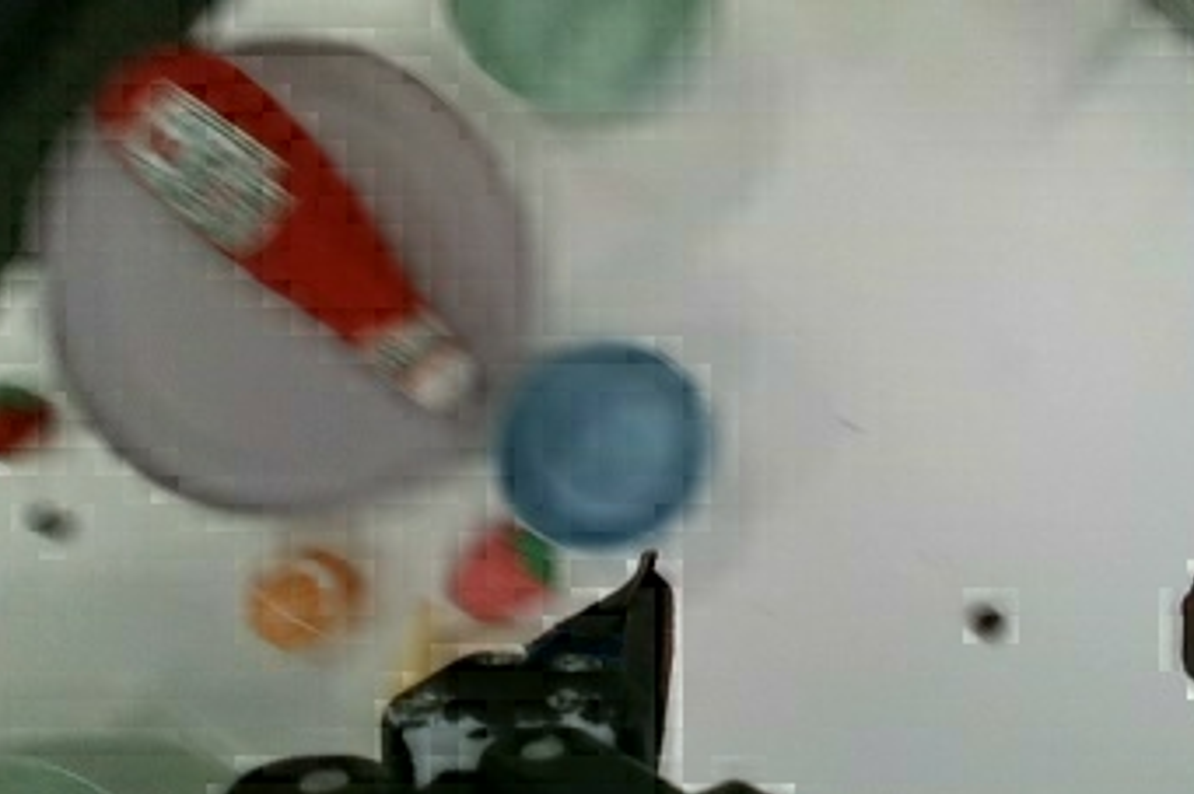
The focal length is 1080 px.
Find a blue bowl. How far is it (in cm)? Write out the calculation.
Location: (607, 431)
Opposite edges: (498, 445), (709, 445)
Span in pixels = 709 - 498 = 211 px
Physical span ≈ 9.5 cm
Depth = focal length × physical span / span in pixels = 1080 × 9.5 / 211 = 48.6 cm
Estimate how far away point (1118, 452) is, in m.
0.53
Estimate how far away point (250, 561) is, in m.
0.52
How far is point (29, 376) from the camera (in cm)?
51.9
